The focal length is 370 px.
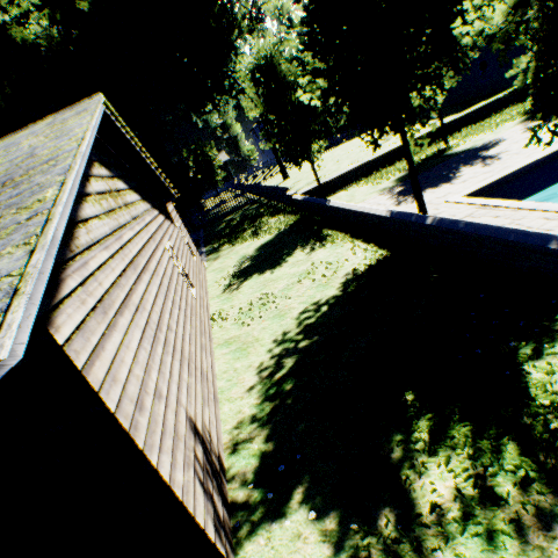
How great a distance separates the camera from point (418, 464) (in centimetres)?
404

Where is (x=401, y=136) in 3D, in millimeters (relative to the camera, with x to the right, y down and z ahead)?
(3237, -3711, 10246)

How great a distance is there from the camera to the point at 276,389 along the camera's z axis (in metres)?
6.49

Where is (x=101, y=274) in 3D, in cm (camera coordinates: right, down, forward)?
(-210, -4, 439)

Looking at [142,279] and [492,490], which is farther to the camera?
[142,279]

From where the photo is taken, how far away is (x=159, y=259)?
8154 millimetres

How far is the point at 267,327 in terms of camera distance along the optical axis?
8.99 metres

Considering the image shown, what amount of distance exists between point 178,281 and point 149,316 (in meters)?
3.72

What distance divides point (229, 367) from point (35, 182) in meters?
5.66

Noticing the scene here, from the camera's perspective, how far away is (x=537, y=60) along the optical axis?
4.48 m

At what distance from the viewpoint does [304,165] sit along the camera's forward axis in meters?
45.7

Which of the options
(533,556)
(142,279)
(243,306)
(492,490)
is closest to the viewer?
(533,556)

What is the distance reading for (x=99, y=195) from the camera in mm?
6037

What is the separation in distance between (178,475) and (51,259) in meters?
2.53

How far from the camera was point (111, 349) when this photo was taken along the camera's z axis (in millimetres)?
3619

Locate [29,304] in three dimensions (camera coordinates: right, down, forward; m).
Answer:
(-1.20, 0.13, 1.77)

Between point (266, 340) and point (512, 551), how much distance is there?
5962 mm

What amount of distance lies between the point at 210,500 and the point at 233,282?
32.8 feet

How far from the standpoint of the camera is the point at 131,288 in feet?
17.2

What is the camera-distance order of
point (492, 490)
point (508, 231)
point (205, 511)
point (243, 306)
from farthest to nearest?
point (243, 306) > point (508, 231) > point (205, 511) > point (492, 490)

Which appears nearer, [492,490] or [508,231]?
[492,490]

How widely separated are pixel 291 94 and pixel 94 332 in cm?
1540

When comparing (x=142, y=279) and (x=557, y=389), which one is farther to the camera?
(x=142, y=279)
